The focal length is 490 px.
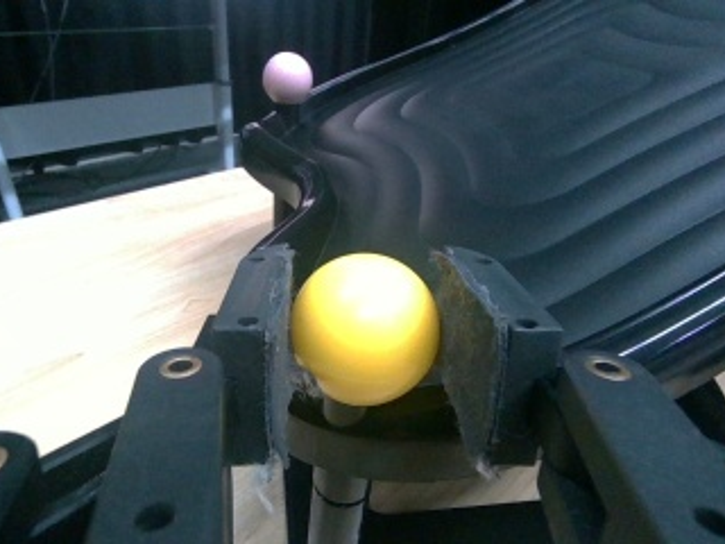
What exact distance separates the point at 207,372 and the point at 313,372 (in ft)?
0.092

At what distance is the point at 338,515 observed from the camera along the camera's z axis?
0.119 metres

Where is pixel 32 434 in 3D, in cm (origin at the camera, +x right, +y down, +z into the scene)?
(-15.5, 7.6, 21.6)

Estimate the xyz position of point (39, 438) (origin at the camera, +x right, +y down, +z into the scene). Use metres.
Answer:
(-0.151, 0.078, 0.215)

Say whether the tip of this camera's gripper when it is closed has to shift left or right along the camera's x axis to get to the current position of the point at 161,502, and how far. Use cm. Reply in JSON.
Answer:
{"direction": "left", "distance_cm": 1.9}

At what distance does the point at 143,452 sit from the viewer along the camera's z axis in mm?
52

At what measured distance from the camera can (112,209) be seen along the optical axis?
1.341 feet

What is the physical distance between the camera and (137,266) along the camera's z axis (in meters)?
0.340

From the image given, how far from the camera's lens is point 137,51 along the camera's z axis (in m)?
1.689

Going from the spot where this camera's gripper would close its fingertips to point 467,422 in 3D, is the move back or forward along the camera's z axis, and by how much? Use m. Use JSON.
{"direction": "back", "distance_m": 0.028}

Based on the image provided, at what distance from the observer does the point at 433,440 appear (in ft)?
0.342

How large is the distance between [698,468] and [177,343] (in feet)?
0.881

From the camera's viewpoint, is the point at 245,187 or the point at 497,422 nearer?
the point at 497,422

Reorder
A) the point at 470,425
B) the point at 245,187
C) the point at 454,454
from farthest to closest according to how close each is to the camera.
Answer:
the point at 245,187 > the point at 454,454 > the point at 470,425

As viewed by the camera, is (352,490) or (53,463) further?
(352,490)

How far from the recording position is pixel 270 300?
8.1 centimetres

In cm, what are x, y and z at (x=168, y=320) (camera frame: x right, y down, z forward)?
(-12.1, 3.0, 29.5)

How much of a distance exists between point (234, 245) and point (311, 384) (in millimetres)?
298

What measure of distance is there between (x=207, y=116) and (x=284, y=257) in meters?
1.871

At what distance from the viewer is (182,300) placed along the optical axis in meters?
0.314

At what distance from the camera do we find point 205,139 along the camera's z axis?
2.238 m

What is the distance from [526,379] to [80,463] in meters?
0.063

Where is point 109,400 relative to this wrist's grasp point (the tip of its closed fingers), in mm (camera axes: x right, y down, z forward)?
(-128, 57, 124)

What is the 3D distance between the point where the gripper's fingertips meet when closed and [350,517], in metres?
0.053

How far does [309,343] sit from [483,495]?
166mm

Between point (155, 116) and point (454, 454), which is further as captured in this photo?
point (155, 116)

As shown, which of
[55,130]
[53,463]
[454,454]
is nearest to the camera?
[53,463]
